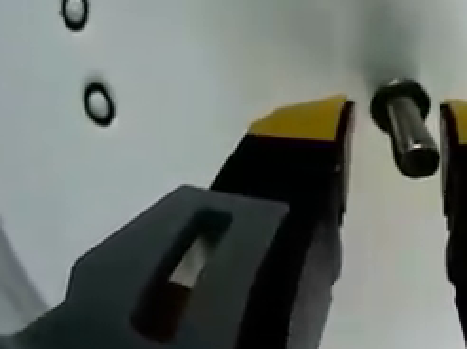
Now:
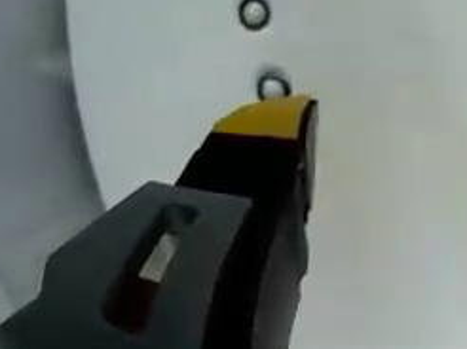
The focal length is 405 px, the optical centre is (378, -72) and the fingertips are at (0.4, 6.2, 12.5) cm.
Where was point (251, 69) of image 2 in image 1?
[79, 77]
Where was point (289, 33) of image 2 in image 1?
[109, 33]
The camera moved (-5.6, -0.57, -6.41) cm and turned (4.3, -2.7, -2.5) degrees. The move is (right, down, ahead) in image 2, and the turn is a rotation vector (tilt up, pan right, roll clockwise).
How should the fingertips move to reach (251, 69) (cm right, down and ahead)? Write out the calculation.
Same point in image 1: (79, 77)
Lens distortion: too large to triangulate
Depth ≈ 19.1 cm
Right of the camera ≈ -6.5 cm
Down from the camera ≈ 7.2 cm
From the fingertips = (right, down, depth) - fingertips = (-6.5, 7.2, 19.1) - (0.4, 6.2, 12.5) = (-6.9, 1.0, 6.6) cm
Between the fingers? no
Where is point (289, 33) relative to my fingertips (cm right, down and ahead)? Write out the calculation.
Same point in image 1: (109, 33)
Lens distortion: too large to triangulate
Depth ≈ 19.6 cm
Right of the camera ≈ -4.5 cm
Down from the camera ≈ 5.3 cm
From the fingertips = (right, down, depth) - fingertips = (-4.5, 5.3, 19.6) - (0.4, 6.2, 12.5) = (-4.9, -0.9, 7.1) cm
Between the fingers? no
